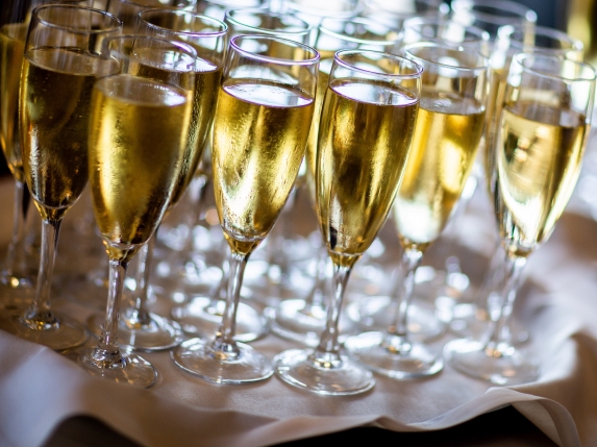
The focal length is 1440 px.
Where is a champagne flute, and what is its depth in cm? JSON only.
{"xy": [253, 176], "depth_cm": 78.7}
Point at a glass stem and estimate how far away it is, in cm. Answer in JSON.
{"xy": [113, 306], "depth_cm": 79.0}
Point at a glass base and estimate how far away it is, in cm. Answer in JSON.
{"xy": [322, 373], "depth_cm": 84.4}
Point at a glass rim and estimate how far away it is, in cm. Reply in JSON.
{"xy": [153, 40], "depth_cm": 76.6}
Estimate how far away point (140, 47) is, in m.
0.766
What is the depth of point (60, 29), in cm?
76.3
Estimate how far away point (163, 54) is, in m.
0.759
